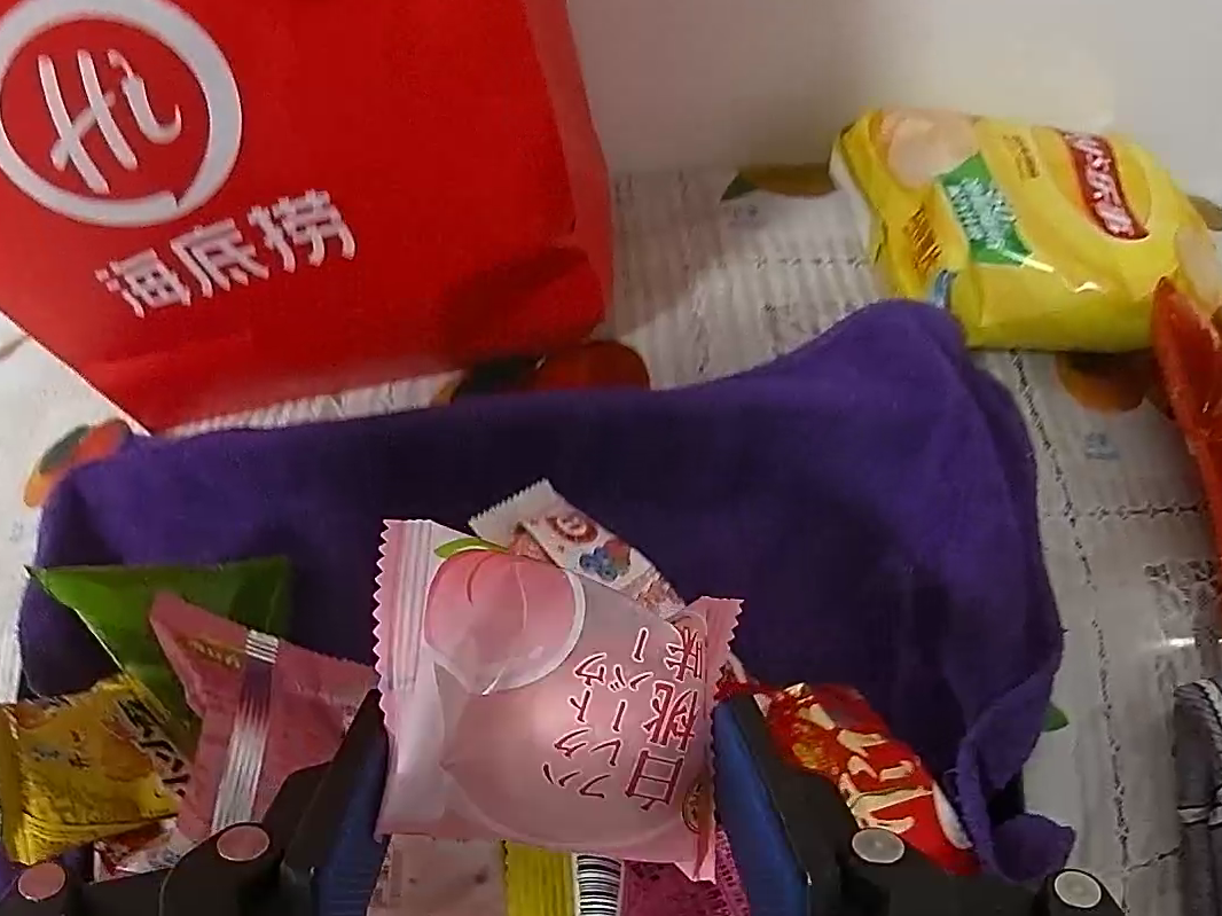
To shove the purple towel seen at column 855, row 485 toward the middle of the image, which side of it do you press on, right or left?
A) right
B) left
A
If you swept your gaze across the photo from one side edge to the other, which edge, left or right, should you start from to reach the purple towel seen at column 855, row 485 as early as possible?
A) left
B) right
B
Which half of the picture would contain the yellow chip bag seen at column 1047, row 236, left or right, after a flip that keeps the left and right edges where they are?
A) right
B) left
A
